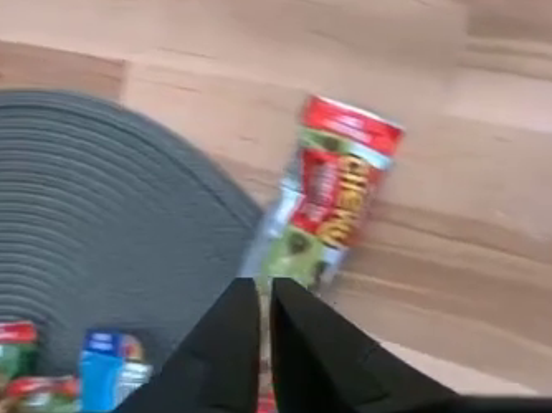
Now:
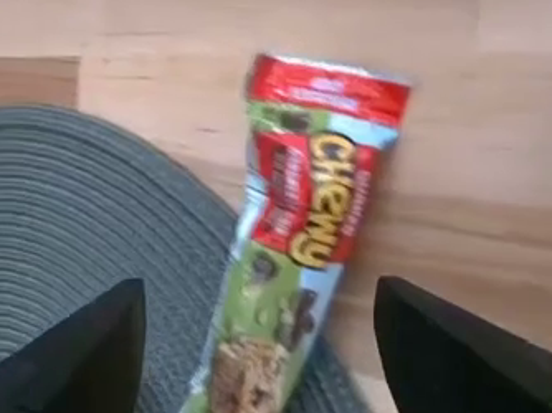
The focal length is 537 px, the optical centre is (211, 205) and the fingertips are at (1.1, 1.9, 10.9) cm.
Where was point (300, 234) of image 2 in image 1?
[327, 222]
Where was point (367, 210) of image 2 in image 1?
[362, 211]
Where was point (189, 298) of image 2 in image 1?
[209, 265]
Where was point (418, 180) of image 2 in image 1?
[399, 194]
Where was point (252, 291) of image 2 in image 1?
[287, 259]
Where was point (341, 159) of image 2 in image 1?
[359, 174]
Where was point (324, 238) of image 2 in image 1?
[343, 227]
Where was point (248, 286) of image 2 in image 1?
[285, 256]
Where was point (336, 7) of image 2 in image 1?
[353, 65]
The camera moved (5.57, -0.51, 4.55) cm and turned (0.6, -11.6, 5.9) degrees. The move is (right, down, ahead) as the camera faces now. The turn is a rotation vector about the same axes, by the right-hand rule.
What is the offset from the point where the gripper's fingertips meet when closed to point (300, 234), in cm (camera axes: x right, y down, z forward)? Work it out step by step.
In image 1: (327, 222)
Lens distortion: small
Without the rotation = (327, 222) rotated by (-0.6, 11.6, -5.9) degrees = (449, 210)
Shift in x = 449 − 300 = 149 px
Pixels from centre = 449 − 211 = 238 px
Depth = (focal length × move right − pixels from centre × move ahead) ÷ shift = (537 × 5.57 − 238 × 4.55) ÷ 149 = (2991.09 − 1082.9) ÷ 149 = 1908.19 ÷ 149 = 12.8 cm
Right of the camera = (x − centre x) × depth ÷ focal length = (300 − 211) × 12.8 ÷ 537 = 2.1 cm
Down from the camera = (y − centre y) × depth ÷ focal length = (234 − 205) × 12.8 ÷ 537 = 0.7 cm
From the fingertips = (right, down, depth) − fingertips = (2.1, 0.7, 12.8) − (1.1, 1.9, 10.9) = (1.0, -1.2, 1.9) cm
Would the fingertips close on that exact spot? no
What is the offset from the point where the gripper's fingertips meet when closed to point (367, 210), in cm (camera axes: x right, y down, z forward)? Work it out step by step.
In image 1: (362, 211)
Lens distortion: small
Without the rotation = (362, 211) rotated by (-0.6, 11.6, -5.9) degrees = (488, 195)
Shift in x = 488 − 367 = 121 px
Pixels from centre = 488 − 211 = 277 px
Depth = (focal length × move right − pixels from centre × move ahead) ÷ shift = (537 × 5.57 − 277 × 4.55) ÷ 121 = (2991.09 − 1260.35) ÷ 121 = 1730.74 ÷ 121 = 14.3 cm
Right of the camera = (x − centre x) × depth ÷ focal length = (367 − 211) × 14.3 ÷ 537 = 4.2 cm
Down from the camera = (y − centre y) × depth ÷ focal length = (210 − 205) × 14.3 ÷ 537 = 0.1 cm
From the fingertips = (right, down, depth) − fingertips = (4.2, 0.1, 14.3) − (1.1, 1.9, 10.9) = (3.1, -1.8, 3.4) cm
Would the fingertips close on that exact spot? no
